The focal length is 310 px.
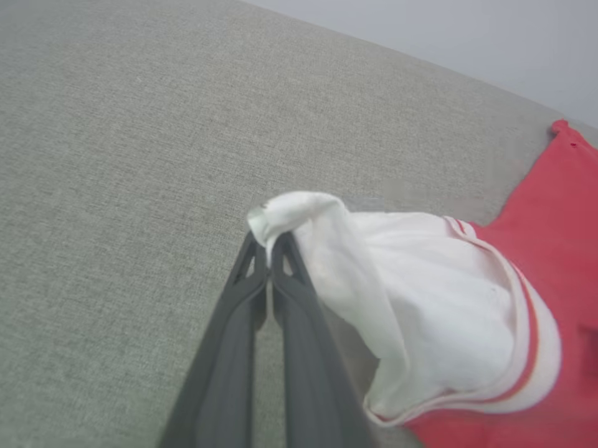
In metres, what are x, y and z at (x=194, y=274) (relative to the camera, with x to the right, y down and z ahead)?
(-0.053, 0.026, 0.153)

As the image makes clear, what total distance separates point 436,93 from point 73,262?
34.9cm

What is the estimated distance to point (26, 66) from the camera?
204mm

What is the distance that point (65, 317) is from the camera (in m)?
0.130

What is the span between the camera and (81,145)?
0.175m

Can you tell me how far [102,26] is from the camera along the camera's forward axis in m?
0.256

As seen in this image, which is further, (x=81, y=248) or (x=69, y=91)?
(x=69, y=91)

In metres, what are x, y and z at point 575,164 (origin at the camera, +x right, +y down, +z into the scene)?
(0.268, -0.058, 0.296)

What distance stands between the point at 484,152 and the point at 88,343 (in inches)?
12.26

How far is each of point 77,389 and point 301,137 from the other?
7.51 inches

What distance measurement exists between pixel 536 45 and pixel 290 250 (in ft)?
2.189

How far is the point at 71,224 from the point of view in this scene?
0.150 meters

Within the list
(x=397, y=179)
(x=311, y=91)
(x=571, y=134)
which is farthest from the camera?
(x=571, y=134)

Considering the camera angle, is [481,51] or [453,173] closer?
[453,173]

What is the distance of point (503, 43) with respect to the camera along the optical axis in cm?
52.0

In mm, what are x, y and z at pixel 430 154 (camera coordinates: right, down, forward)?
(105, -56, 246)

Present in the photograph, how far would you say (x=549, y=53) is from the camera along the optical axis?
51.8 cm

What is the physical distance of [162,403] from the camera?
0.125 metres

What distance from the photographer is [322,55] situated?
0.315m

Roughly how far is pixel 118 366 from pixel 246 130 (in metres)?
0.159

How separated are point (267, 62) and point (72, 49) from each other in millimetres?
161

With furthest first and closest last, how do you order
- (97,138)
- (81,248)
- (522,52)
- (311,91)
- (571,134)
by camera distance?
(522,52) > (571,134) > (311,91) > (97,138) > (81,248)
